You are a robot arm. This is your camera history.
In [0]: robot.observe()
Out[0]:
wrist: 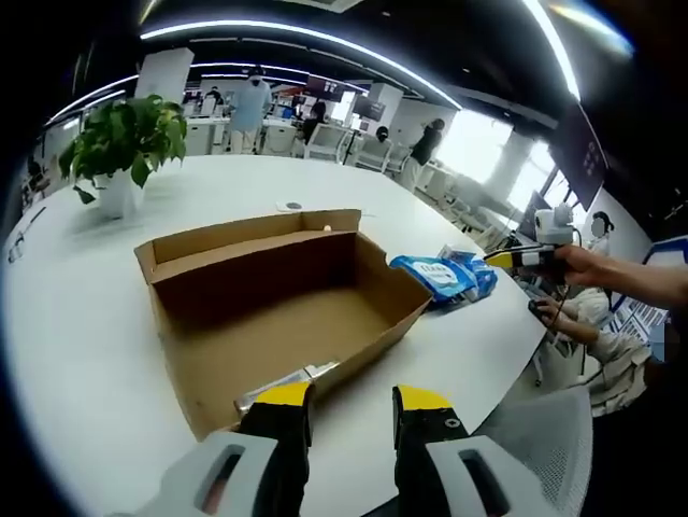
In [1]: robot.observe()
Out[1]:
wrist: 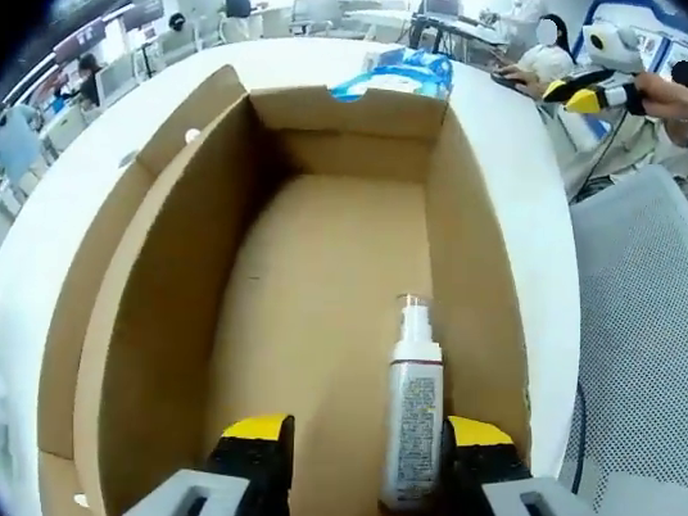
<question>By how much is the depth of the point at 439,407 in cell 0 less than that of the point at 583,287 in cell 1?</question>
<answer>5in</answer>
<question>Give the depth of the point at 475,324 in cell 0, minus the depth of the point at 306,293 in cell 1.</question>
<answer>9in</answer>
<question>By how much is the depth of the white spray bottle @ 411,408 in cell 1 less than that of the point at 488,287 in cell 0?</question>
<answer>15in</answer>
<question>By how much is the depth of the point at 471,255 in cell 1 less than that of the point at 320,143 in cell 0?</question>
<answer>87in</answer>
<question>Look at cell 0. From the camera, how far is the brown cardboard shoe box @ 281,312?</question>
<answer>about 11in</answer>
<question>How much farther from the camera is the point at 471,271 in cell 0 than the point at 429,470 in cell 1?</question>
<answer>16in</answer>
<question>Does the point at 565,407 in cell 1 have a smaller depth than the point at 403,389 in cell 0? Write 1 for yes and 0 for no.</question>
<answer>0</answer>
